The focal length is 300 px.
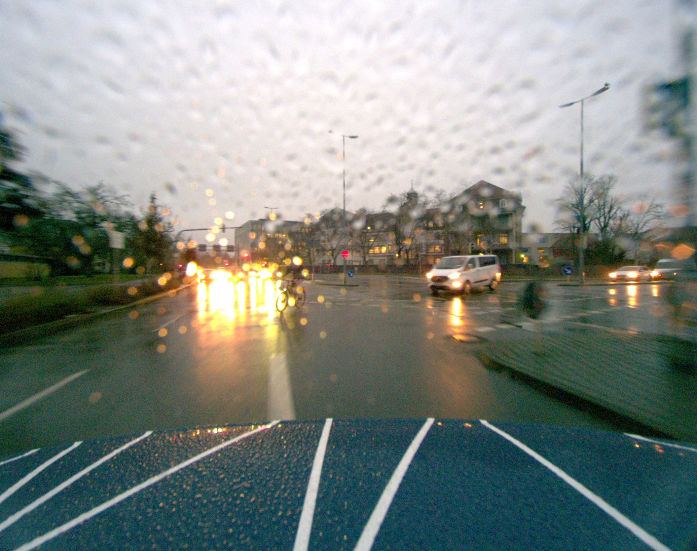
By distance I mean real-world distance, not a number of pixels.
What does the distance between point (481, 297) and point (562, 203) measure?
64.6 metres

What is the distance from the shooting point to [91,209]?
2239 cm

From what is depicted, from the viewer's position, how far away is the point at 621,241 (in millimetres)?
62657

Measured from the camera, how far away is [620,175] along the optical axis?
243 feet

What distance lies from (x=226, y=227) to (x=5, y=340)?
23662 mm

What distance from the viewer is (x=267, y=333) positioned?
7683 millimetres

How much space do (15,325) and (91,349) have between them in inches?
141

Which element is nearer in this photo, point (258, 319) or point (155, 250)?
point (258, 319)

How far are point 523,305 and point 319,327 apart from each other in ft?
16.9

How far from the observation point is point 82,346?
649cm

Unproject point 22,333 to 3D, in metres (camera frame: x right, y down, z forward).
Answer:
(-8.53, 1.51, 7.33)

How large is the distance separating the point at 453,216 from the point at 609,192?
122 ft

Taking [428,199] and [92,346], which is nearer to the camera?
[92,346]

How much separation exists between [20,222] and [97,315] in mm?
4363

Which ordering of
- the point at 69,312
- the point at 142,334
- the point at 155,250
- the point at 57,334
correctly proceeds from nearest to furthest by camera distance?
the point at 142,334 → the point at 57,334 → the point at 69,312 → the point at 155,250

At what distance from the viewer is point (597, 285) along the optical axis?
20.1m

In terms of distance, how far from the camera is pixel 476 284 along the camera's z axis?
1617 centimetres

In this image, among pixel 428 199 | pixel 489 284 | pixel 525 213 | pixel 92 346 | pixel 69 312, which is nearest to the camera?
pixel 92 346

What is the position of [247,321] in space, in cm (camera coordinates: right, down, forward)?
(-329, 147, 956)

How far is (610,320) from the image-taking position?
9.09 m

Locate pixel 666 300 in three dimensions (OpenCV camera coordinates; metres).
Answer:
(4.22, 0.33, 4.32)

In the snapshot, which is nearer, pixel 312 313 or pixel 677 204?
pixel 677 204

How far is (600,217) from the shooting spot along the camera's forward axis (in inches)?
2569
